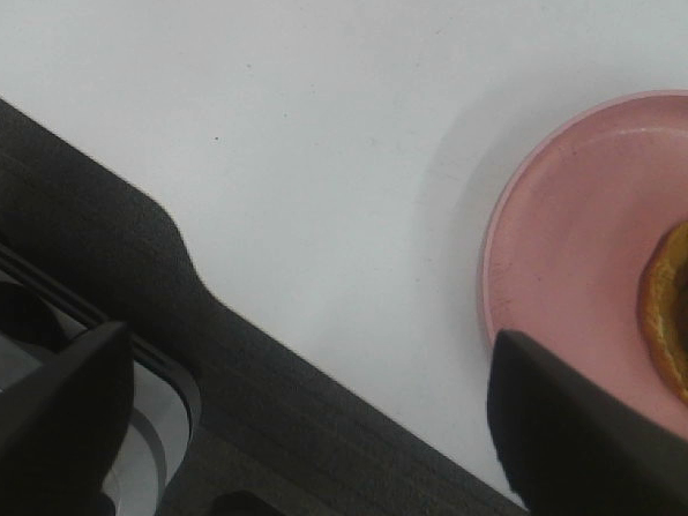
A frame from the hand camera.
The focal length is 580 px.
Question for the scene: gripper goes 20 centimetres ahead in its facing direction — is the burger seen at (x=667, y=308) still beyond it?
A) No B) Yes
A) No
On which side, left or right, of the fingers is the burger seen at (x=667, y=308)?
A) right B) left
A) right
